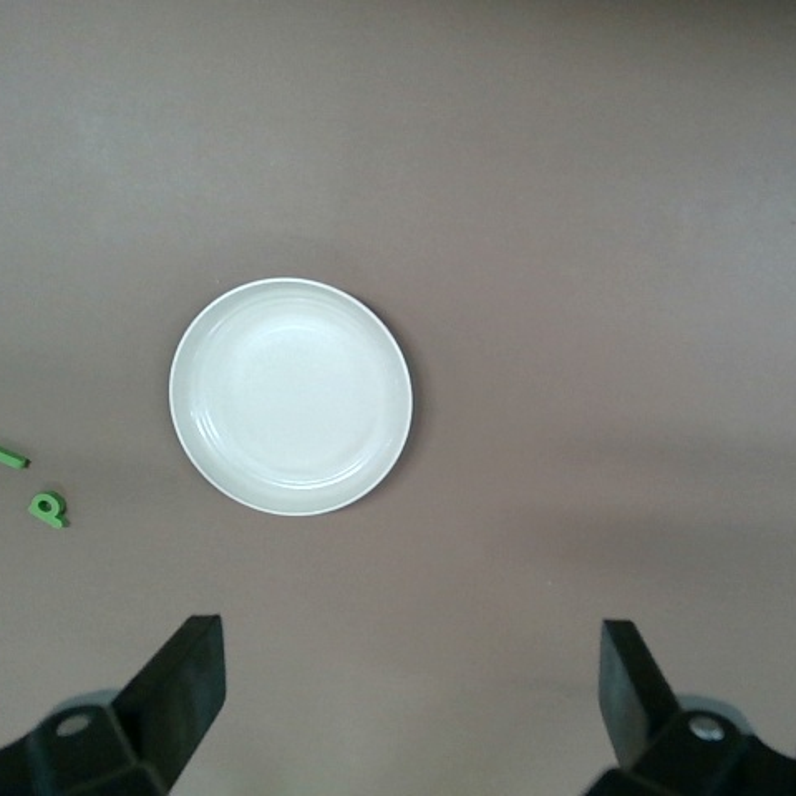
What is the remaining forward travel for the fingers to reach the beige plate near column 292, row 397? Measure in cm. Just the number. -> 38.6
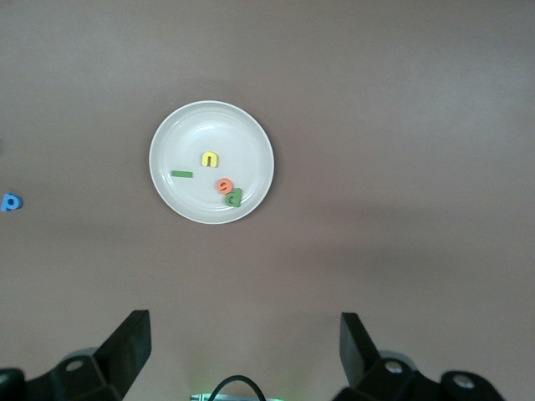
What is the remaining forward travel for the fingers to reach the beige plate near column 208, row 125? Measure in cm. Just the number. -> 37.5
